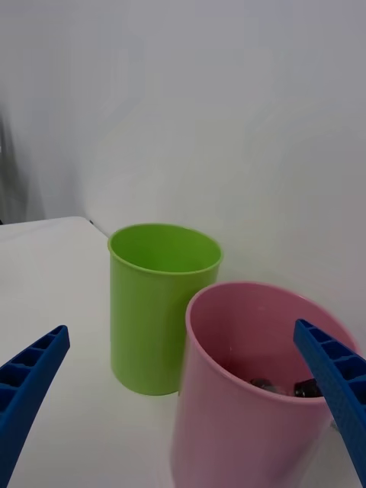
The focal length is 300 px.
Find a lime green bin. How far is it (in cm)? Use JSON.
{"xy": [152, 280], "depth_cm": 36.2}
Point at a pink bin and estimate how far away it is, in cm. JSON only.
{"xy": [220, 428], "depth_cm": 25.5}
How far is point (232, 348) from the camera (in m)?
0.392
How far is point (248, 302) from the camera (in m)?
0.366
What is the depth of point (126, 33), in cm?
68.2
